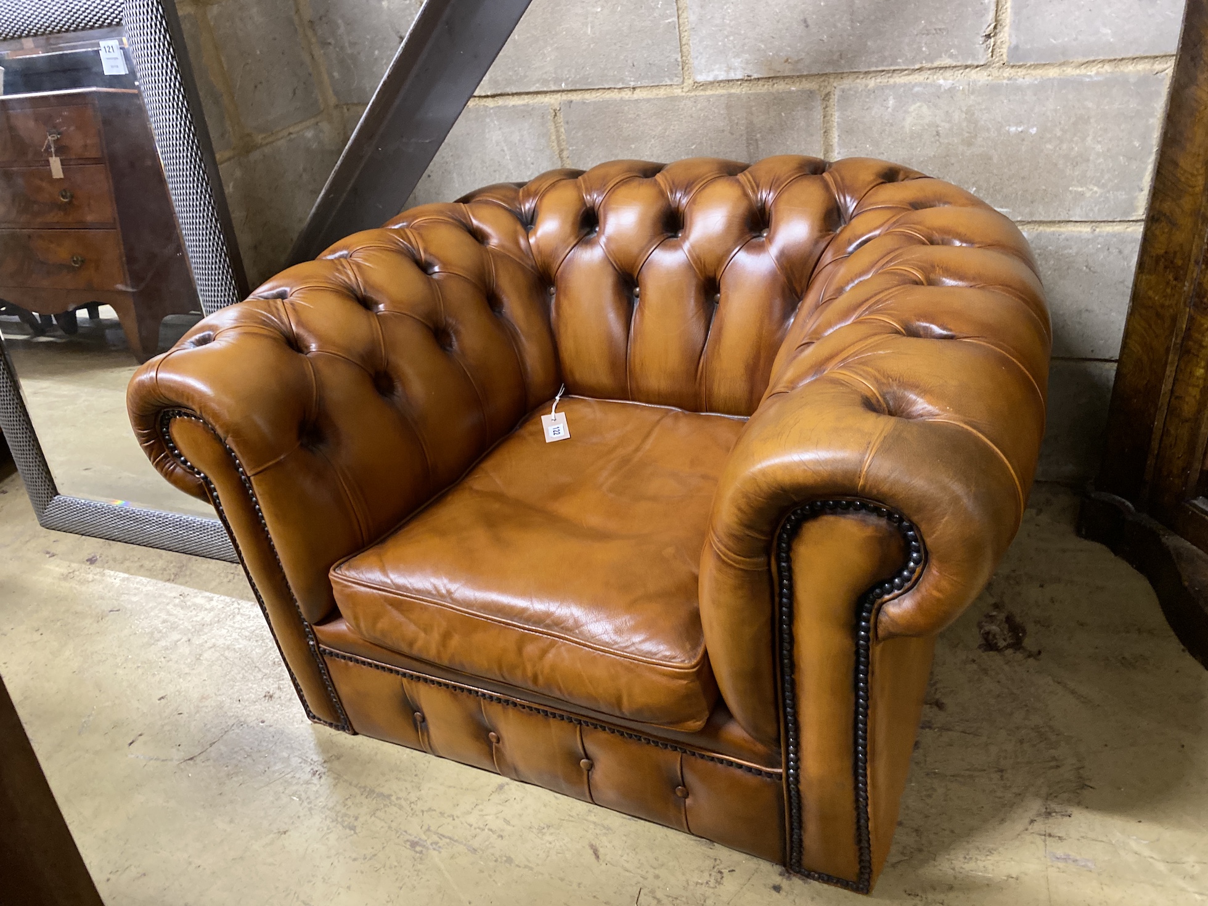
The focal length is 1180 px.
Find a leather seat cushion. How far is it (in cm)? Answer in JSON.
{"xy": [563, 564], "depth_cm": 131.1}
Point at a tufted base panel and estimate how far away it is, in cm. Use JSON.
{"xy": [567, 755], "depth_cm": 137.4}
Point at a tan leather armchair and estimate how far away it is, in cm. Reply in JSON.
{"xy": [665, 498], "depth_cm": 141.5}
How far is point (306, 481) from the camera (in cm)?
136.0
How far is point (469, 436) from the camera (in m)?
1.56
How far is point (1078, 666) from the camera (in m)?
1.53
